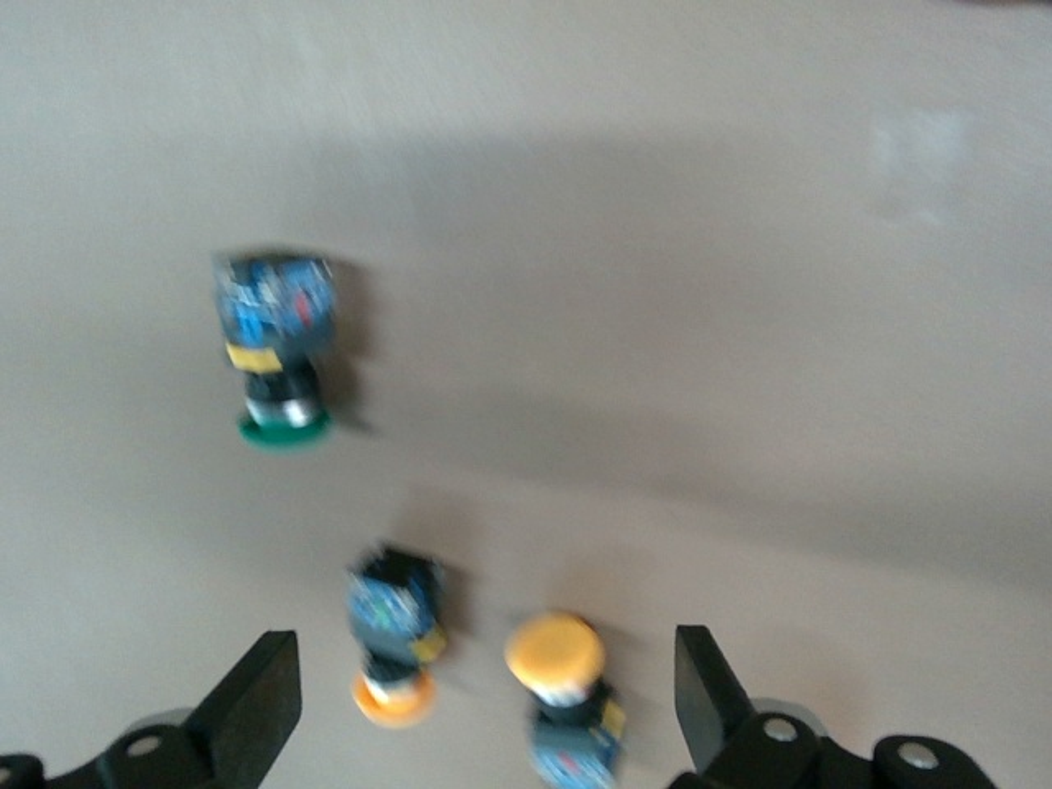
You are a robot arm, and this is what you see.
Planning a pinch grasp: is the yellow button at pixel (556, 656) narrower than the 70 mm finger gap?
[A] Yes
[B] No
Answer: A
Checking: how far is the yellow button at pixel (556, 656) from my camera right now?
[A] 101 mm
[B] 165 mm
[C] 62 mm
[D] 268 mm
Answer: D
